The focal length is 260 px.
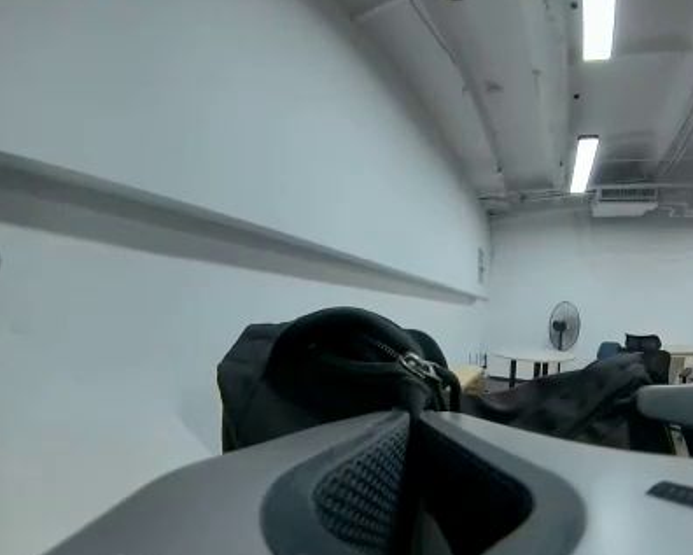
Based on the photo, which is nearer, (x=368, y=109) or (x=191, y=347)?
(x=191, y=347)

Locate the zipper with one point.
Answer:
[412, 359]

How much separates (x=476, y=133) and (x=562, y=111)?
0.954 metres

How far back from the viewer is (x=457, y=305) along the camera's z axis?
301.0 centimetres

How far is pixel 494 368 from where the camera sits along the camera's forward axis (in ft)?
11.748

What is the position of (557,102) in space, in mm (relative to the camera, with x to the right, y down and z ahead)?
(1951, -1771, 1766)

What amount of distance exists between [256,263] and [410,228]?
47.02 inches

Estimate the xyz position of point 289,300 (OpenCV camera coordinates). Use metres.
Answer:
(-0.272, 0.107, 1.274)

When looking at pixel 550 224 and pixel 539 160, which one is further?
pixel 550 224

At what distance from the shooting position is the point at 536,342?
3.356m

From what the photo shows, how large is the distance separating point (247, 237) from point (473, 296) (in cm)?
316.2

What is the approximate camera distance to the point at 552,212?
3419 mm

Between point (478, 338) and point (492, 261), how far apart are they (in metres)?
1.349

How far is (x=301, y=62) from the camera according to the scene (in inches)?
43.91

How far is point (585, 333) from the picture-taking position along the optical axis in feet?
9.511

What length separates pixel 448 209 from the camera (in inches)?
100.26

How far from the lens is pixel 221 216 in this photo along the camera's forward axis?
0.917 metres

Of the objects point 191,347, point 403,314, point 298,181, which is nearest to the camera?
point 191,347
